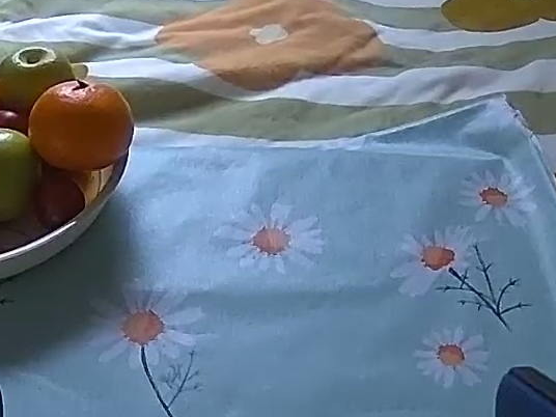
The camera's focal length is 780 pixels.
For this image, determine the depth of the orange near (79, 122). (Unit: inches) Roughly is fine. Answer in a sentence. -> From the lens, the orange near (79, 122) is about 17 inches away.
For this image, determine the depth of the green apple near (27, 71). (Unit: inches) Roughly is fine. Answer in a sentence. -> From the lens, the green apple near (27, 71) is about 19 inches away.
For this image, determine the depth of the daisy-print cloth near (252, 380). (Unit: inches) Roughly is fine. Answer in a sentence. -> From the lens, the daisy-print cloth near (252, 380) is about 15 inches away.
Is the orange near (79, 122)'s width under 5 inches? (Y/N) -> Y
